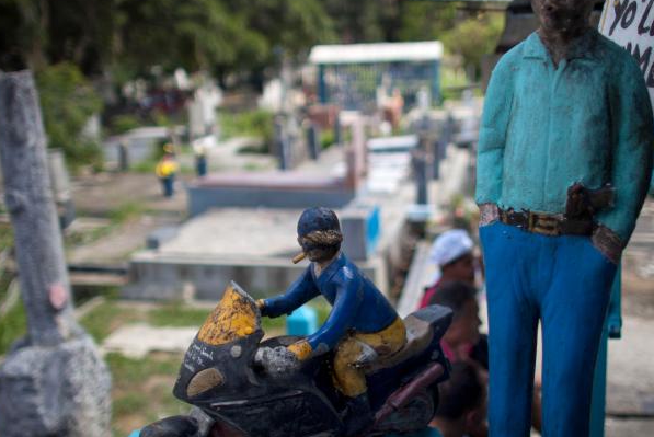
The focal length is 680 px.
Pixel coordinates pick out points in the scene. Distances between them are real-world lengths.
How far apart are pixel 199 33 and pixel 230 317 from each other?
23.4 m

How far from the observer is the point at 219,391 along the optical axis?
245cm

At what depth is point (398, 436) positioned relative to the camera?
2.89 m

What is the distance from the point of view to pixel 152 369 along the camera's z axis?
808 centimetres

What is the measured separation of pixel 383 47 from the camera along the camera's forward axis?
28770 mm

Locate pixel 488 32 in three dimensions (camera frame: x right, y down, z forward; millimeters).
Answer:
(7452, -8612, 31123)

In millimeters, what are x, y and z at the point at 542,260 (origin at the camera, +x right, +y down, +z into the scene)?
(721, 139, 2247)

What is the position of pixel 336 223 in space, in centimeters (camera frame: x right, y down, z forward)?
(4, 2, 254)

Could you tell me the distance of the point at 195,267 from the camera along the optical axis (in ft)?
33.8

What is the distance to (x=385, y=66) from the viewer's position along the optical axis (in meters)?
28.2

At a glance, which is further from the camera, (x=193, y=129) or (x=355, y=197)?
(x=193, y=129)

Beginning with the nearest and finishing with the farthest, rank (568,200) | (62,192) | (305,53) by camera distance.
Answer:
(568,200) < (62,192) < (305,53)

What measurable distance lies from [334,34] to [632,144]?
3464cm

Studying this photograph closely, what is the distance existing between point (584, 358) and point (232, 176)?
1218 centimetres

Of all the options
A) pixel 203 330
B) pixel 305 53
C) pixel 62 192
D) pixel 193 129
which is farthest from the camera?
pixel 305 53

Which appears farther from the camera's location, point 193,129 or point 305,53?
point 305,53

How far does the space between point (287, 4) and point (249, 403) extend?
30.4 m

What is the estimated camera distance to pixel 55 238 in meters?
5.73

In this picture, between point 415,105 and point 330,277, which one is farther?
point 415,105

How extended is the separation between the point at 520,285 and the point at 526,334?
0.20 meters

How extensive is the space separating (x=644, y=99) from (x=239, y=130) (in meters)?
24.2

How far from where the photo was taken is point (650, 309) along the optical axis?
8795mm

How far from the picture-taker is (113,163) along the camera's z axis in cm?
2038
